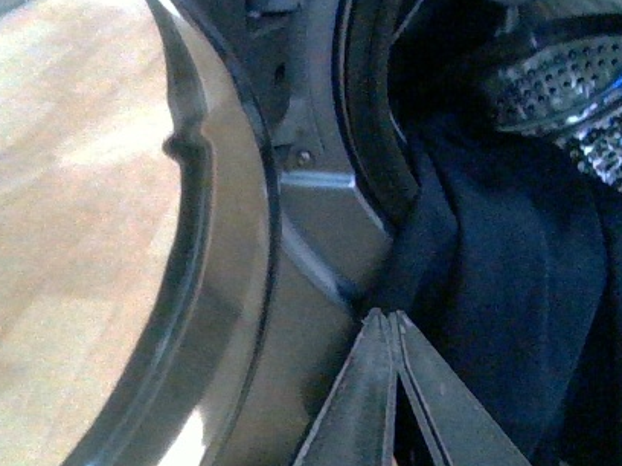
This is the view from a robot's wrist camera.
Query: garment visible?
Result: yes
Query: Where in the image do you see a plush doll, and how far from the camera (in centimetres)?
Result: I can't spot any plush doll.
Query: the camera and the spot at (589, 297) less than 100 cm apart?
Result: yes
